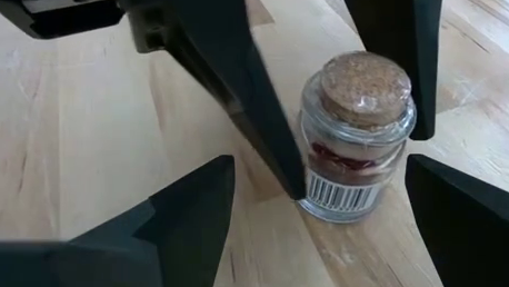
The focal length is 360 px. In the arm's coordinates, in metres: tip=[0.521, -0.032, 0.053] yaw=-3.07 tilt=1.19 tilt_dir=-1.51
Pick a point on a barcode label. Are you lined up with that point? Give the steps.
Barcode label: pixel (338, 197)
Where the gripper would land if lowered straight down: (317, 245)
Offset right in the image ≈ 0.006 m
Offset up in the image ≈ 0.007 m
Image right, in the arm's axes = (cos(yaw), sin(yaw)) = (cos(-3.07), sin(-3.07)) = (-0.997, -0.072)
Image up, in the arm's axes = (-sin(yaw), cos(yaw)) = (0.072, -0.997)
Move = offset right × image right + offset up × image up = 0.006 × (-0.997, -0.072) + 0.007 × (0.072, -0.997) = (-0.005, -0.007) m
Target = tip + move = (0.521, -0.032) + (-0.005, -0.007) = (0.516, -0.039) m
Distance to move = √((-0.005)² + (-0.007)²) = 0.009 m
Lined up (within 0.02 m)? 0.009 < 0.02, so yes
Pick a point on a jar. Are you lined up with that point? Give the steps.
Jar: pixel (358, 112)
Where the gripper would land if lowered straight down: (317, 245)
Offset right in the image ≈ 0.009 m
Offset up in the image ≈ 0.010 m
Image right, in the arm's axes = (cos(yaw), sin(yaw)) = (cos(-3.07), sin(-3.07)) = (-0.997, -0.072)
Image up, in the arm's axes = (-sin(yaw), cos(yaw)) = (0.072, -0.997)
Move = offset right × image right + offset up × image up = 0.009 × (-0.997, -0.072) + 0.010 × (0.072, -0.997) = (-0.008, -0.011) m
Target = tip + move = (0.521, -0.032) + (-0.008, -0.011) = (0.513, -0.043) m
Distance to move = √((-0.008)² + (-0.011)²) = 0.014 m
Lined up (within 0.02 m)? 0.014 < 0.02, so yes
